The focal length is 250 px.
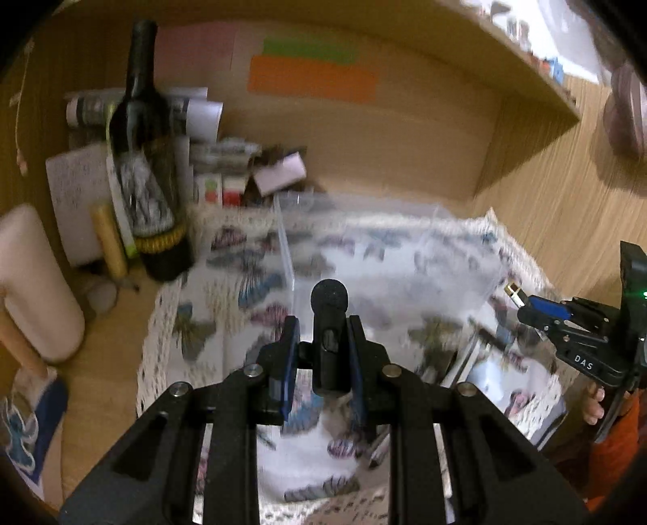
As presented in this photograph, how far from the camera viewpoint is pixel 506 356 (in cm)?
22.8

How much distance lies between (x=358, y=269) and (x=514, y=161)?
0.43 meters

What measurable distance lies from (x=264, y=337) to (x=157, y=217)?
0.525 feet

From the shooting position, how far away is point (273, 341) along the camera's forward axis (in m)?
0.22

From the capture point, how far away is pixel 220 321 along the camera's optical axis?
223 millimetres

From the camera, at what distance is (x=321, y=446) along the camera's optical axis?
14.7 cm

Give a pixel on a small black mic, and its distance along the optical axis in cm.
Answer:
[329,335], 10.6 cm

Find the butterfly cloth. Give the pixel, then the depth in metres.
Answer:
(250, 283), 0.266 metres

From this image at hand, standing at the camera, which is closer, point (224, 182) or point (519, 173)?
point (224, 182)

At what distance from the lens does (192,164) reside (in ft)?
0.80

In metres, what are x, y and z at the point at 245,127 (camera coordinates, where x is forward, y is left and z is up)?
(0.339, 0.123, 0.212)

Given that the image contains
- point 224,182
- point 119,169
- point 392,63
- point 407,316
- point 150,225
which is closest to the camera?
point 119,169

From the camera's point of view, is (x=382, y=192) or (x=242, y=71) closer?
(x=242, y=71)

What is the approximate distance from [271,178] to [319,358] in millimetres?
289

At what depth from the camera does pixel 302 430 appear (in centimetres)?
15.6

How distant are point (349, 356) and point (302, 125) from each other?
14.67 inches

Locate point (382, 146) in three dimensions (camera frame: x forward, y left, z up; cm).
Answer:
(41.2, -10.9, 21.0)

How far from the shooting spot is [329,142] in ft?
1.28

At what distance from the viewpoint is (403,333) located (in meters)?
0.24
